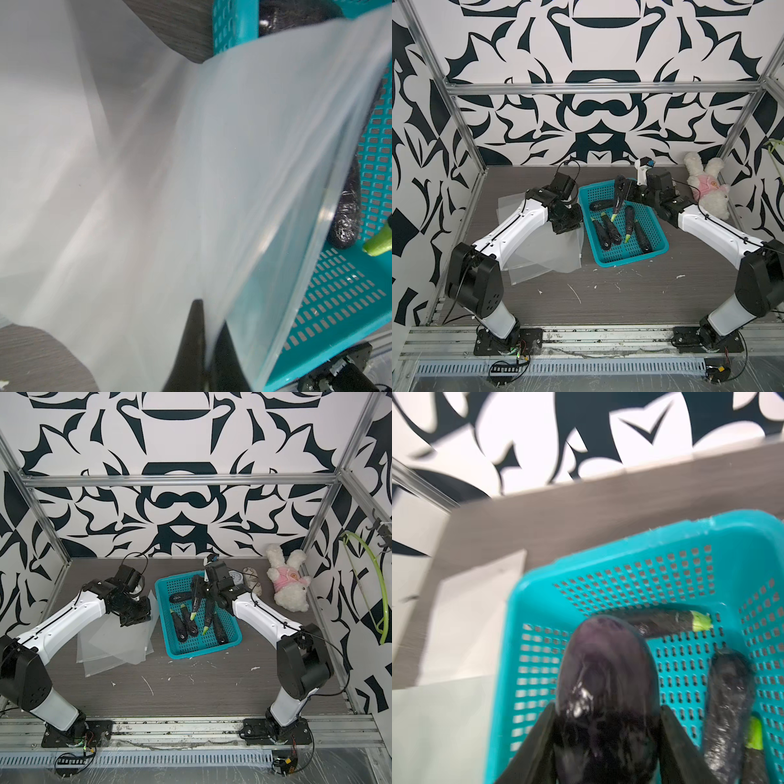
For the eggplant located at column 605, row 664 and the spot at pixel column 431, row 499, which is farther from the camera? Reply in plain English. Depth comparison of the eggplant located at column 605, row 664 and the spot at pixel column 431, row 499: the farther is the spot at pixel column 431, row 499.
Checking: how far is the spot at pixel column 531, row 600 from my camera right now? Reply in plain English. The depth of the spot at pixel column 531, row 600 is 259mm.
In the actual world, the spot at pixel column 659, row 502 is how far from the eggplant located at column 605, row 664? Reply in plain English. The spot at pixel column 659, row 502 and the eggplant located at column 605, row 664 are 314mm apart.
how far away is the spot at pixel column 639, row 547 from the camera in this shot
Reply in plain English. Relative to the camera, the spot at pixel column 639, row 547 sits at a depth of 191mm.
Check if the spot at pixel column 591, row 764 is closer to camera than the spot at pixel column 591, row 451. Yep.
How far does the spot at pixel column 532, row 735 lie from the point of view of this shot? Reply in plain English. The camera sees the spot at pixel column 532, row 735 at a depth of 71mm.
